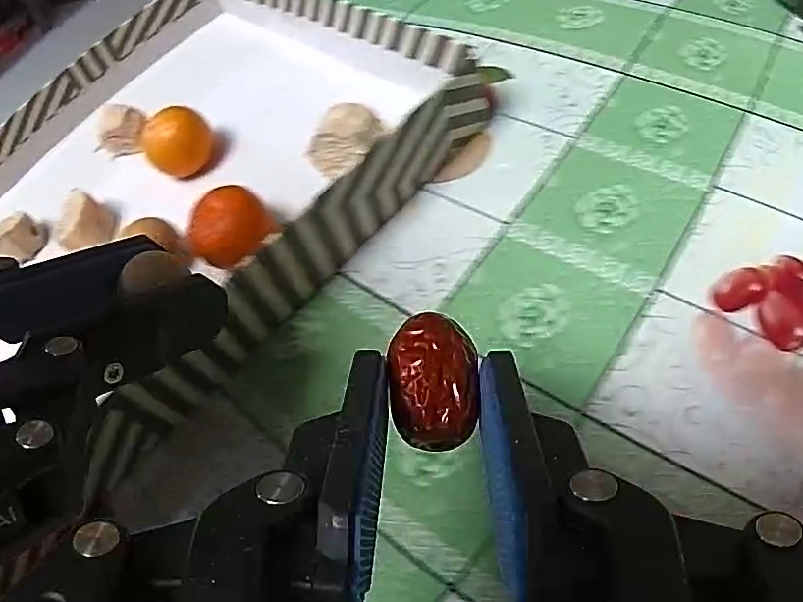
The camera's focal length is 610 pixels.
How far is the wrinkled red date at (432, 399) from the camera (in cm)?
12.3
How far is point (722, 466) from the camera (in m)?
0.139
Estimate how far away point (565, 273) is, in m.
0.194
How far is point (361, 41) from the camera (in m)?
0.275
